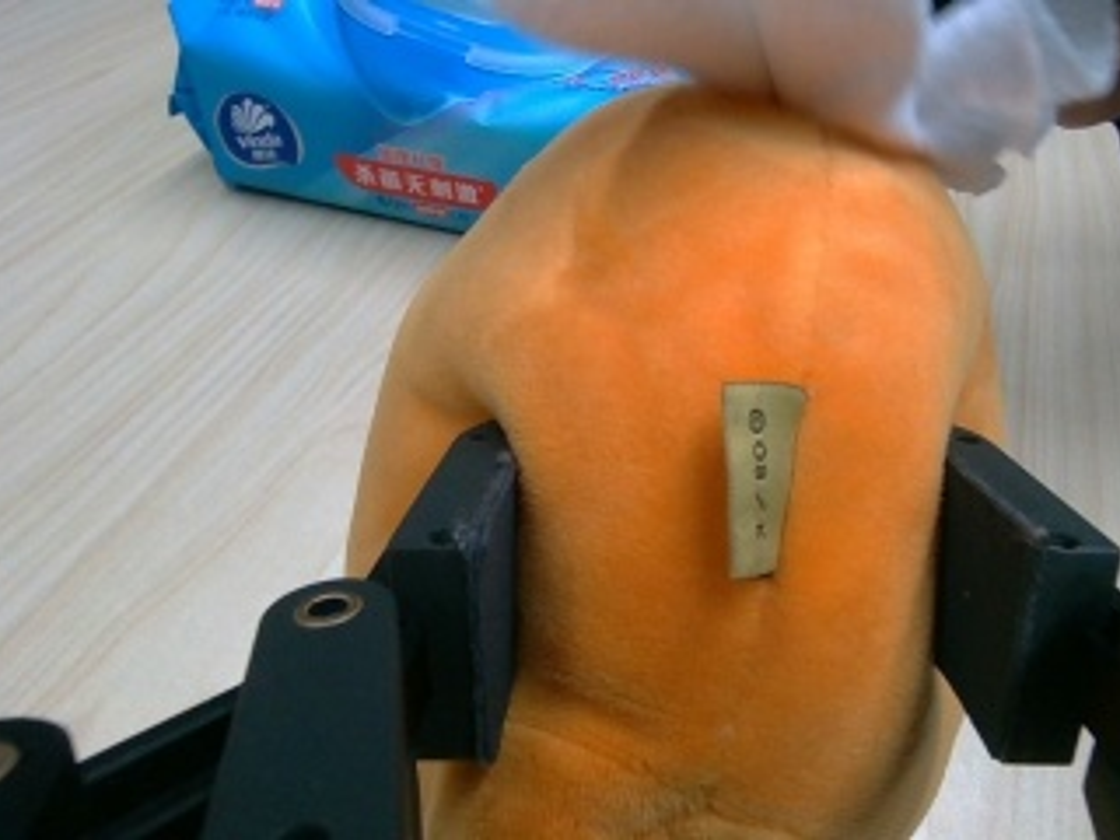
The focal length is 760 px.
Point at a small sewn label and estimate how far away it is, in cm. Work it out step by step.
Position in the image: (761, 477)
Endpoints: (764, 383), (764, 575)
Size in pixels = 575 − 383 = 192 px
True size ≈ 2.0 cm
Distance = focal length × true size / size in pixels = 760 × 2.0 / 192 = 7.9 cm
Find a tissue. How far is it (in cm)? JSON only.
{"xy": [883, 61], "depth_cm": 9.8}
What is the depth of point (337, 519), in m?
0.203
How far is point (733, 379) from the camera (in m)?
0.081
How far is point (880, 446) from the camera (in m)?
0.081
